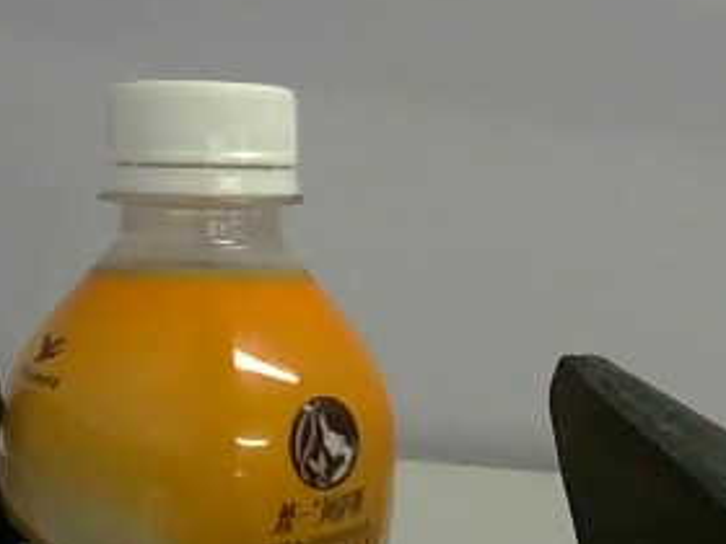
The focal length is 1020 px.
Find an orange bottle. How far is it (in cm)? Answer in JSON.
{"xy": [195, 467], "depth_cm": 12.4}
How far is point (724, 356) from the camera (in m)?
0.576
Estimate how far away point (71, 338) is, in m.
0.138
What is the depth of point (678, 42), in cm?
44.3
